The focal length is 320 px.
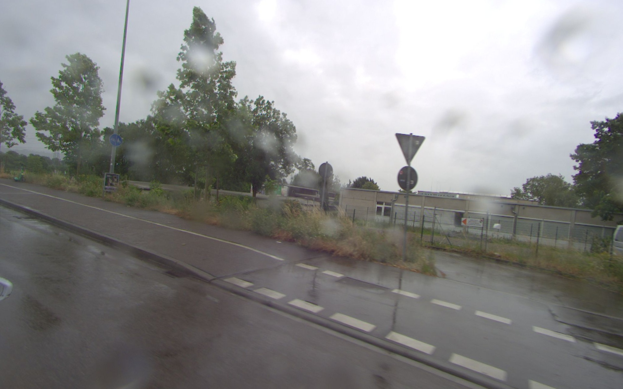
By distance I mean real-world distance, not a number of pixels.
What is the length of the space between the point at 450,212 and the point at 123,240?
36.2 metres

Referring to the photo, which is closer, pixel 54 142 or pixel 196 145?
pixel 196 145

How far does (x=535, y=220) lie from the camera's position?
33426 millimetres

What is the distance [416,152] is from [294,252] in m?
3.93

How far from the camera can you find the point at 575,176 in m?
44.3

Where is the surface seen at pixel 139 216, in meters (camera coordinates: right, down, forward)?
(-6.09, 0.43, 11.21)

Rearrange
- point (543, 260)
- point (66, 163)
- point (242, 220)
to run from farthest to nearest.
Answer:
point (66, 163) > point (543, 260) > point (242, 220)

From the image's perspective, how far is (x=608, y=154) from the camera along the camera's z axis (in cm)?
3705

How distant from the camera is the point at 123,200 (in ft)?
46.9

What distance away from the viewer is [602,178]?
38.5m

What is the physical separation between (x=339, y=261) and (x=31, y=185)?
21613mm

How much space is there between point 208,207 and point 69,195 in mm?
7884

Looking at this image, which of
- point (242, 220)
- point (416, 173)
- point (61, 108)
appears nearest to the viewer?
point (416, 173)

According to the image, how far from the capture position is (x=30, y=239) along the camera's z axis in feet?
22.0

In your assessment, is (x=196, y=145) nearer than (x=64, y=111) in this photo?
Yes

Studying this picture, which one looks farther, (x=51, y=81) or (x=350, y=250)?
(x=51, y=81)

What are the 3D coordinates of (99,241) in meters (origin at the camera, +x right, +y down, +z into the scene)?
(-4.94, 0.84, 7.41)

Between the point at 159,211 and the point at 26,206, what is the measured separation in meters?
4.07

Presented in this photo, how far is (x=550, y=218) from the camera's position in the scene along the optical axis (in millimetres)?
32785

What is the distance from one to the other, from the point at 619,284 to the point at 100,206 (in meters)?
17.6

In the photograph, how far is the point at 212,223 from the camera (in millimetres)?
10859

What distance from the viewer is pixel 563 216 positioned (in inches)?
1271

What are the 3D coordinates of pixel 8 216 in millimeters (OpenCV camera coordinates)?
(-8816, 357, 9275)
